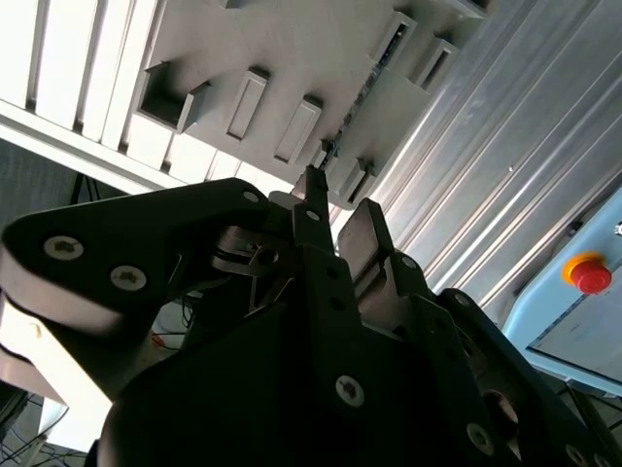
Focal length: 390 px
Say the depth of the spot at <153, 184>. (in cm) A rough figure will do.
36 centimetres

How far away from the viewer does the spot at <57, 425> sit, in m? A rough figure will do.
1.78 metres

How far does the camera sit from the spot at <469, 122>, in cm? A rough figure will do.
32 centimetres

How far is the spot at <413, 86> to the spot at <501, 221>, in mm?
161 millimetres

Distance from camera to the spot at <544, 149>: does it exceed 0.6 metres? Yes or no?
No

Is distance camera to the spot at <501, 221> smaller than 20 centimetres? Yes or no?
No

